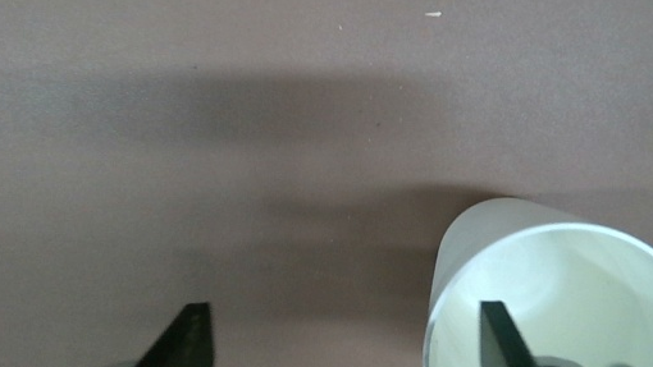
### Please say distance from gripper finger tip until the cup. Tell me briefly.
About 9.6 centimetres.

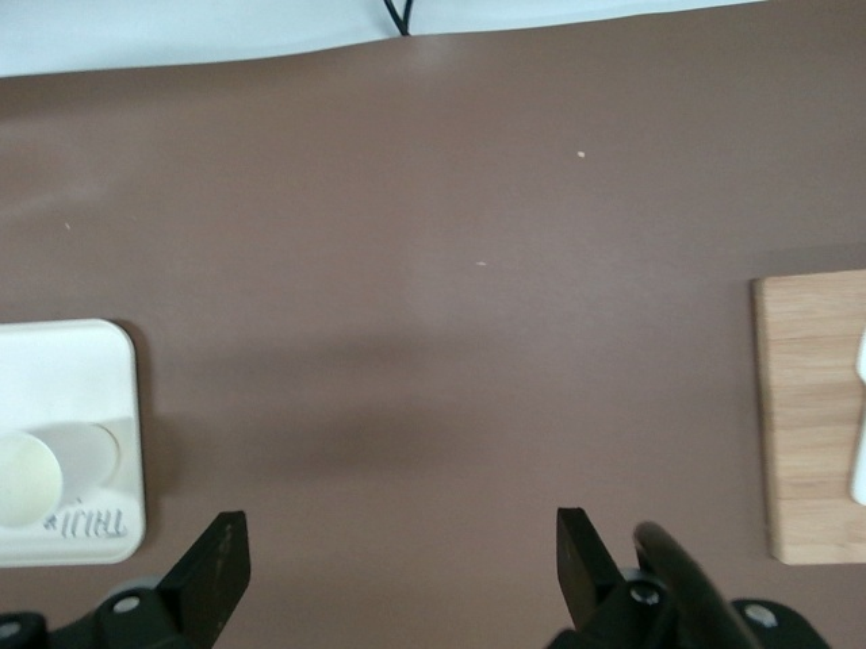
### Please say distance from gripper finger tip until the cup. Tell me briefly.
About 37.6 centimetres.

